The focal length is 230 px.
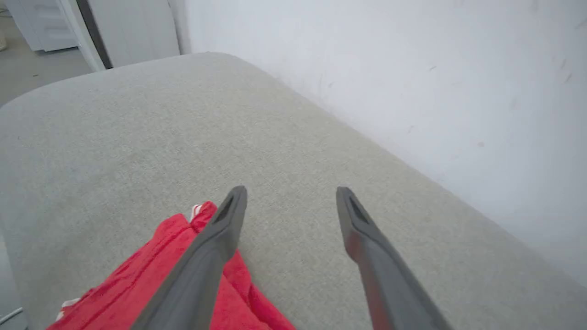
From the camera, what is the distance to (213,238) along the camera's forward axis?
78mm

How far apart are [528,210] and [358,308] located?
1.440ft

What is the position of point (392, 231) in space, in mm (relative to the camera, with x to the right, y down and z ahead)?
(123, 83, 276)

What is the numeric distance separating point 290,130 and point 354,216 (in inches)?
12.30

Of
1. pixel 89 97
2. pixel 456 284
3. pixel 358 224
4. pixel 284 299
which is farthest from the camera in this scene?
pixel 89 97

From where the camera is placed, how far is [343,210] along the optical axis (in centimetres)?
9.4

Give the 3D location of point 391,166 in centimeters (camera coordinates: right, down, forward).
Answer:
(16.8, 0.5, 38.2)

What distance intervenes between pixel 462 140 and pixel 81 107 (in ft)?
2.239

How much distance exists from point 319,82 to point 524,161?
0.466m

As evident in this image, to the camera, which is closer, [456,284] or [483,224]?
[456,284]

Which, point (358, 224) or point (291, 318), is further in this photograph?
point (291, 318)

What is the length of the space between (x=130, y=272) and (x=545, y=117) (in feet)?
1.890

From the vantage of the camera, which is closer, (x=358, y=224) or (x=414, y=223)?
(x=358, y=224)

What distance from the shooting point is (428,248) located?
0.271 metres

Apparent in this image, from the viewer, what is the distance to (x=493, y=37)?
0.341m

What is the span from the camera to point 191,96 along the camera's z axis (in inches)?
15.91

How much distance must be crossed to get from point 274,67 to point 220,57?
184mm

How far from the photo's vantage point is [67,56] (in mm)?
1588

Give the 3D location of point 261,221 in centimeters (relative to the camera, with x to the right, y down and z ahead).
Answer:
(-3.4, 6.3, 25.1)

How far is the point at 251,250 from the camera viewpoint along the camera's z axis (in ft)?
0.747

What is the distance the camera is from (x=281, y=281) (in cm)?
21.2

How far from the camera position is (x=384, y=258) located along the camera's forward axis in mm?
70

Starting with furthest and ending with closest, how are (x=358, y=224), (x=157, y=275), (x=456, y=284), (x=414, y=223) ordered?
(x=414, y=223) → (x=456, y=284) → (x=157, y=275) → (x=358, y=224)
